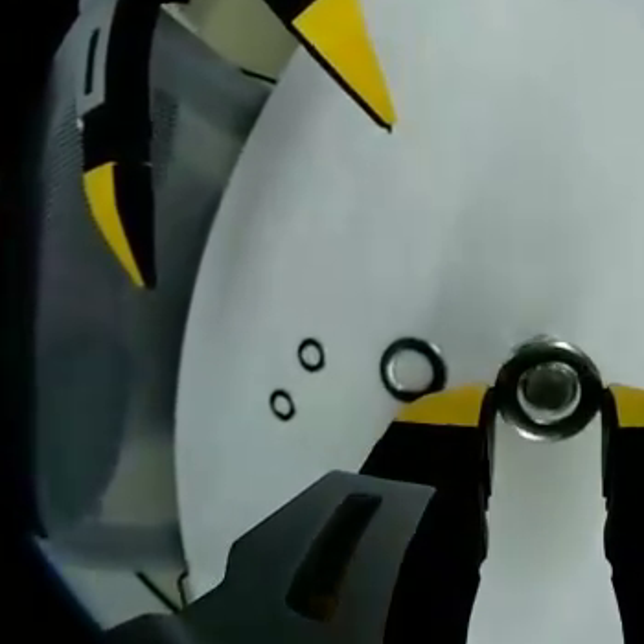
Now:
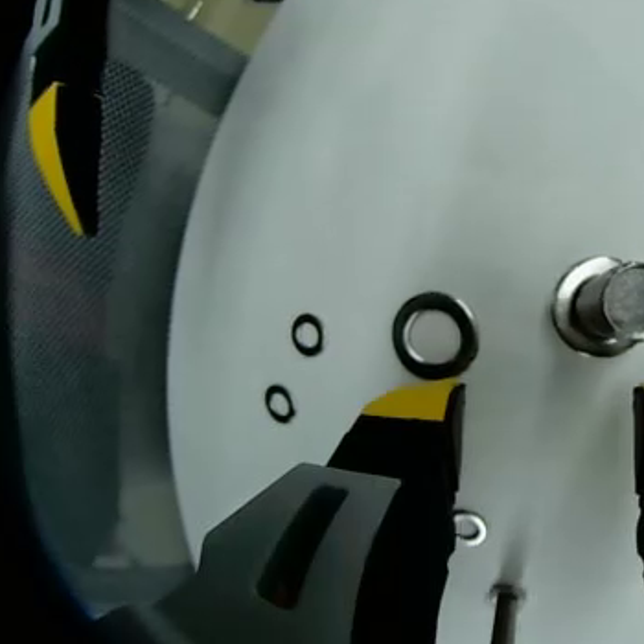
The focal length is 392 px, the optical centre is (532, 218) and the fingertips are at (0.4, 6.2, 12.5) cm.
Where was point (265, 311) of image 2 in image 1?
[276, 331]
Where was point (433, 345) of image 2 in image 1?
[411, 377]
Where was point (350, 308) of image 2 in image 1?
[349, 336]
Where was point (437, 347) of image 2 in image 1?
[414, 379]
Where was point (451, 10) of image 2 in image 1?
[453, 88]
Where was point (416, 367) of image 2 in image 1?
[396, 392]
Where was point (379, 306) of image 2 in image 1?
[373, 340]
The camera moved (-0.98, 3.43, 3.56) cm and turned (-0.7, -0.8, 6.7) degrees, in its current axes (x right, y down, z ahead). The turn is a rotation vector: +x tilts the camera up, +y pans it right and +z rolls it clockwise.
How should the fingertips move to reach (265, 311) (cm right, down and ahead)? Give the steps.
In image 1: (276, 331)
Lens distortion: too large to triangulate
Estimated depth ≈ 14.7 cm
Right of the camera ≈ -12.3 cm
Down from the camera ≈ 4.3 cm
From the fingertips = (right, down, depth) - fingertips = (-12.3, 4.3, 14.7) - (0.4, 6.2, 12.5) = (-12.7, -1.9, 2.2) cm
Is that point where the fingertips would close? no
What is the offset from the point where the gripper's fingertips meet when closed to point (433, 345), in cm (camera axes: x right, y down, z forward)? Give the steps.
In image 1: (411, 377)
Lens distortion: too large to triangulate
Estimated depth ≈ 14.3 cm
Right of the camera ≈ -3.8 cm
Down from the camera ≈ 4.9 cm
From the fingertips = (right, down, depth) - fingertips = (-3.8, 4.9, 14.3) - (0.4, 6.2, 12.5) = (-4.2, -1.3, 1.8) cm
Is that point where the fingertips would close? no
